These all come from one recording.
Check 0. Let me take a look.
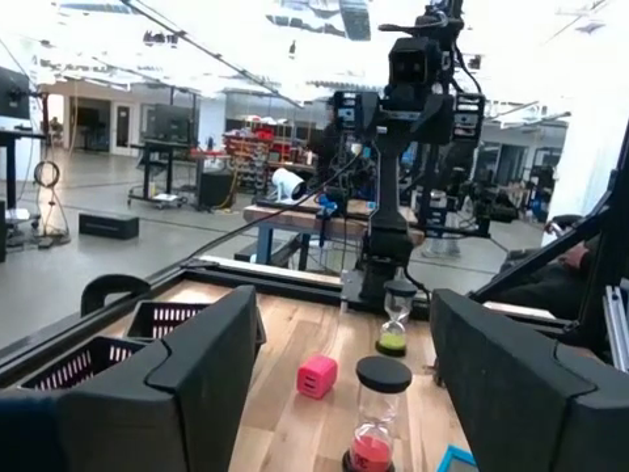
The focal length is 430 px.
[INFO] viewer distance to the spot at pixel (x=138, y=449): 1.9 in.
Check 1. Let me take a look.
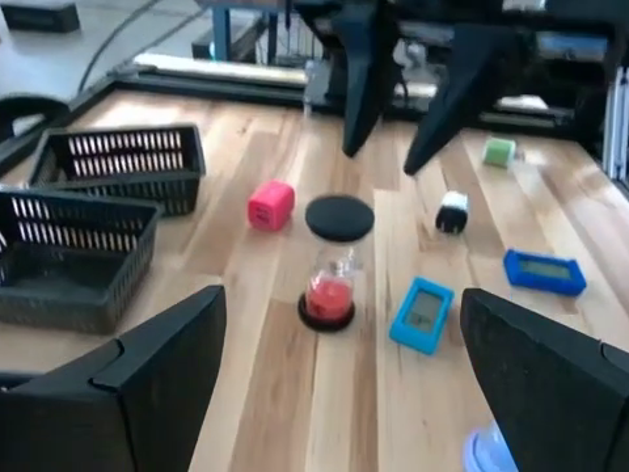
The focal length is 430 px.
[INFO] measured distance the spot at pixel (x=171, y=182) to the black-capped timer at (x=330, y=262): 7.4 in.
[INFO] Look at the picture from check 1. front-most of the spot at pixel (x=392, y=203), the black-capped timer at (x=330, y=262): The black-capped timer at (x=330, y=262).
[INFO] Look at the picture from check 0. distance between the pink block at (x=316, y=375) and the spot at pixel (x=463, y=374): 15.8 in.
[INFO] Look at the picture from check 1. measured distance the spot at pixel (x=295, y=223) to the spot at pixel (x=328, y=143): 7.6 in.
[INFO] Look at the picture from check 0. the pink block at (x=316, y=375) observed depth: 18.5 in.
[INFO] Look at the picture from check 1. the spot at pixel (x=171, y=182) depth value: 15.7 in.
